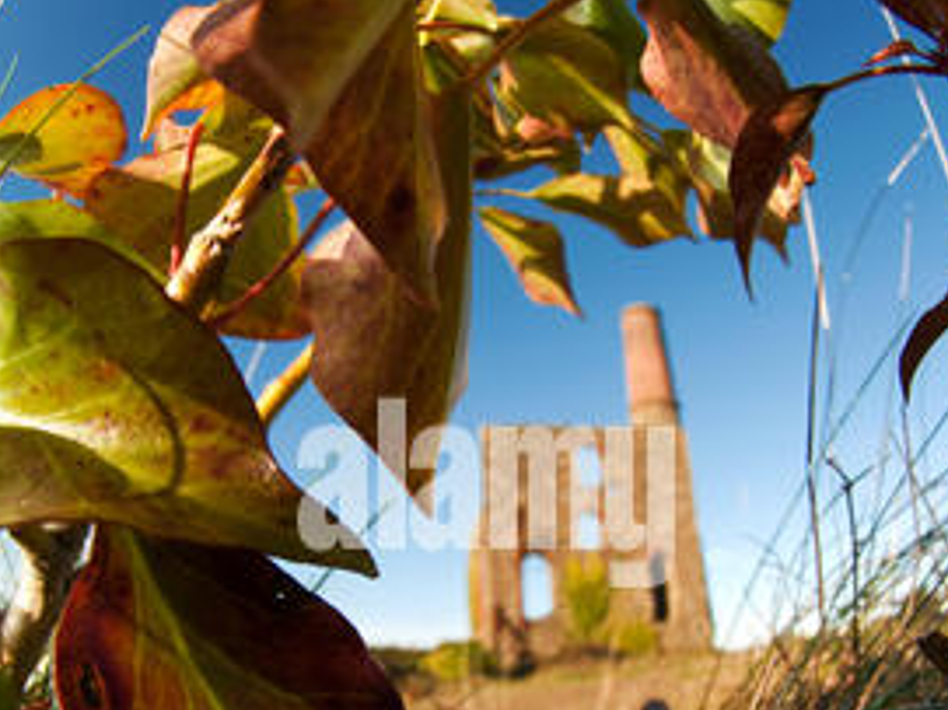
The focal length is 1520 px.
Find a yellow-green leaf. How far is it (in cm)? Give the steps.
Location: (533, 257)
Endpoints: (494, 208), (575, 313)
Apparent size = √((575 - 494)² + (313 - 208)²) = 133 px
Physical size ≈ 3.5 cm
Distance = focal length × physical size / apparent size = 1520 × 3.5 / 133 = 40.0 cm
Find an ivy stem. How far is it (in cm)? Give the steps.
Location: (229, 225)
Endpoints: (180, 306), (285, 131)
Apparent size = √((285 - 180)² + (306 - 131)²) = 204 px
Physical size ≈ 3.7 cm
Distance = focal length × physical size / apparent size = 1520 × 3.7 / 204 = 27.6 cm
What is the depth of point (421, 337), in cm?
25.3
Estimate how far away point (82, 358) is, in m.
0.243
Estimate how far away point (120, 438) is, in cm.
24.1
